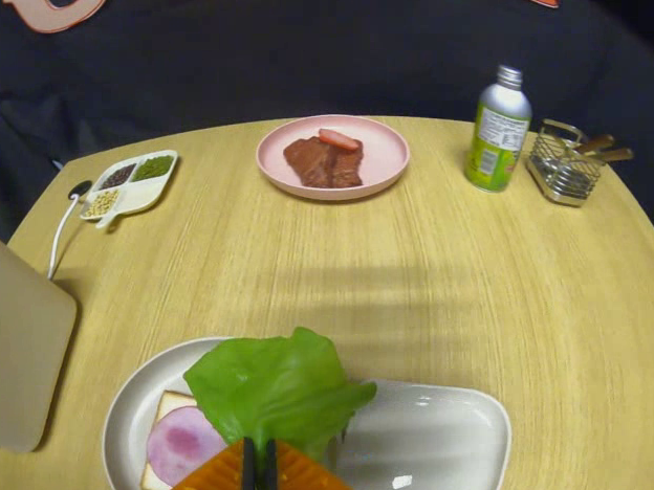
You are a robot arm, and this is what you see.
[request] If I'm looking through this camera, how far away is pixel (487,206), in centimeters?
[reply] Approx. 38.6 centimeters
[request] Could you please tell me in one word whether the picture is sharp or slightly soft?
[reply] Soft
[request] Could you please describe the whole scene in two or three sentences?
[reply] A light wood-look table stands in front of a dark cloth backdrop, with a pink plate of brown meat-like pieces near its far edge. A green and silver bottle and a small wire basket are on the right, while a white divided dish with small dark, green and yellowish contents is on the left. In the foreground, an orange and black gripper is at a lettuce-like leaf above a pale plate with bread and a pink slice.
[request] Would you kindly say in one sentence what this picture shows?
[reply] A gripper is at a leafy green piece over a plate with bread and a pink round slice, on a wooden-looking table set with other food and items.
